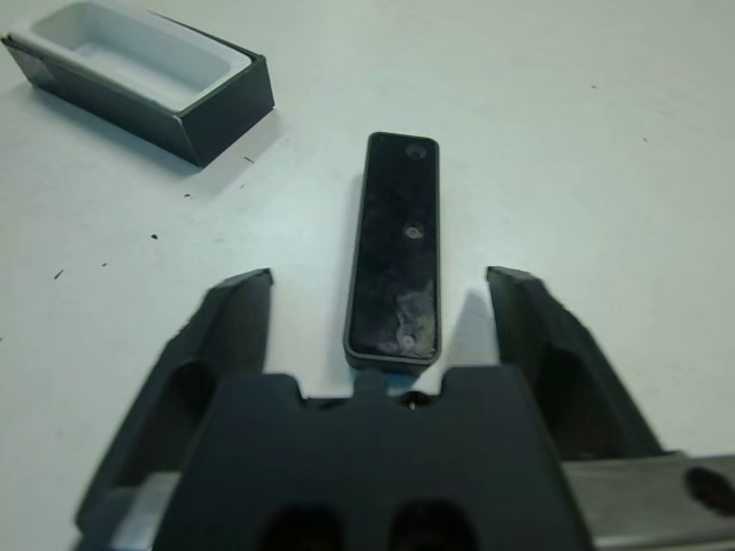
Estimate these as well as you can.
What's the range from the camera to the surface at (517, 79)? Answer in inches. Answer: ~7.0 inches.
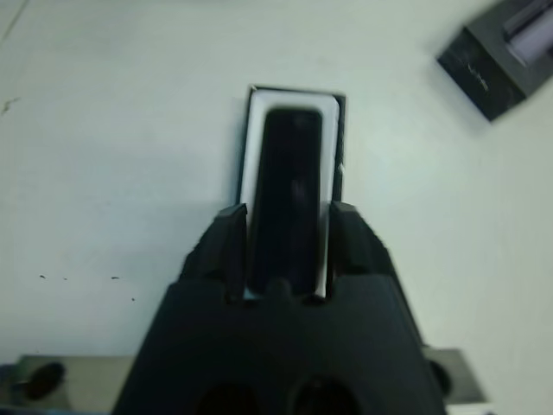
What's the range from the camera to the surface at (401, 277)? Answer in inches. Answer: ~5.4 inches.
